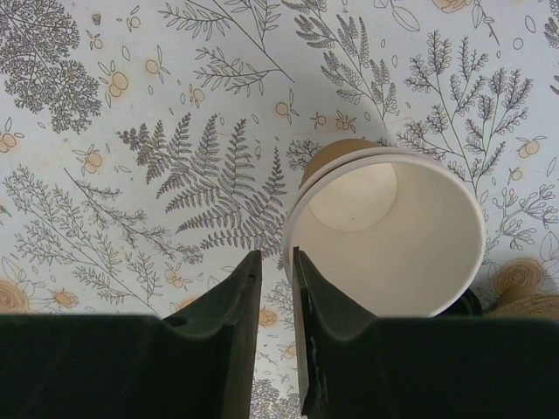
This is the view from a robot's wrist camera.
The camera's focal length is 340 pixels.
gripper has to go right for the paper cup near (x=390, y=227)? yes
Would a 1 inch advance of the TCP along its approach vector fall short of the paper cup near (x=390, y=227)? yes
